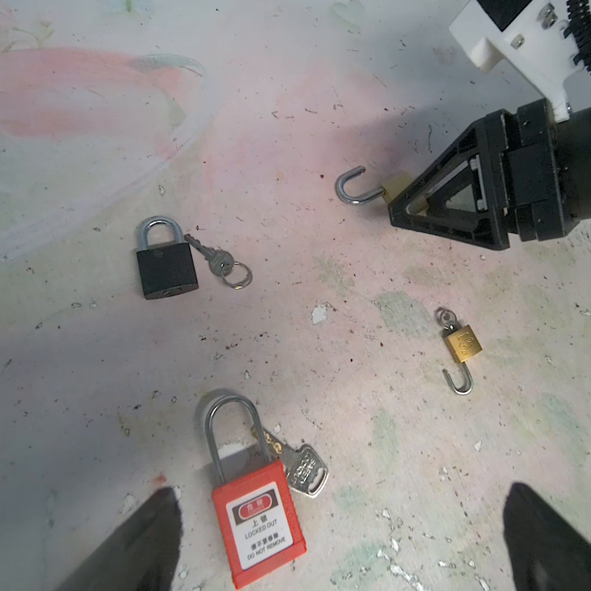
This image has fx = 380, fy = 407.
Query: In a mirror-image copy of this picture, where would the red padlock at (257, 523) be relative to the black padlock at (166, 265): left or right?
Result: left
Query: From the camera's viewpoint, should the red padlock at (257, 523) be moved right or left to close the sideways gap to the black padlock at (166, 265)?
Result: left
